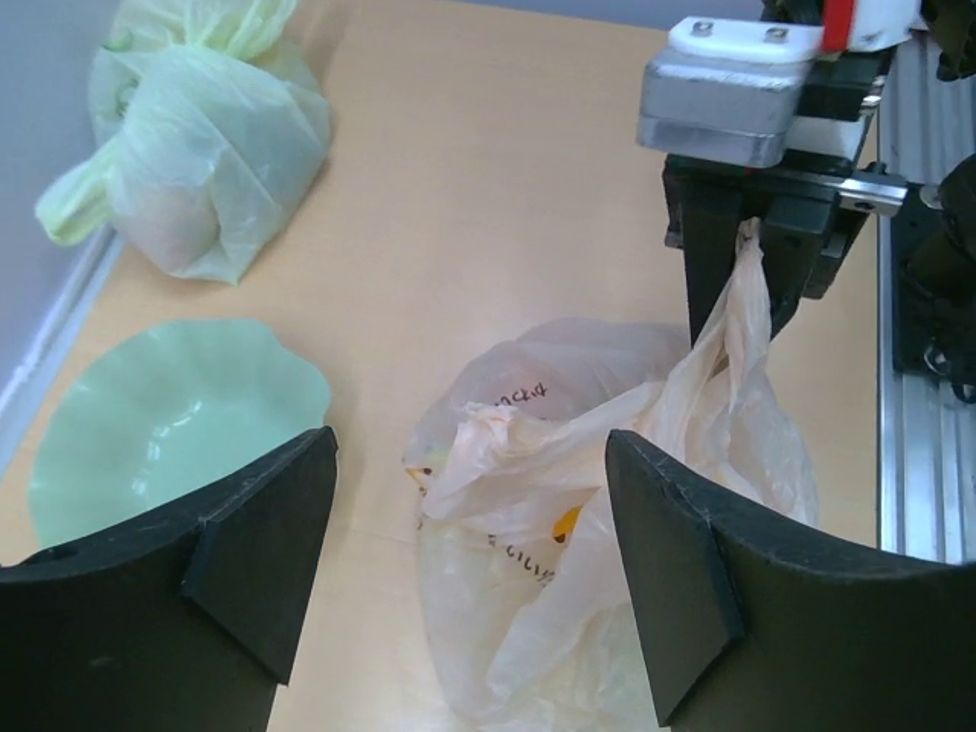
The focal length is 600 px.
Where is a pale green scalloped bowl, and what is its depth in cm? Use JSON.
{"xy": [191, 400], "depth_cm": 49.5}
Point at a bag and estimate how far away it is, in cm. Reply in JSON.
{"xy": [208, 107], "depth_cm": 48.0}
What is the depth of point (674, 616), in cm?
9.8
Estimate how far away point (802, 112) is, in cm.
16.5
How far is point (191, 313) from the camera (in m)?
0.541
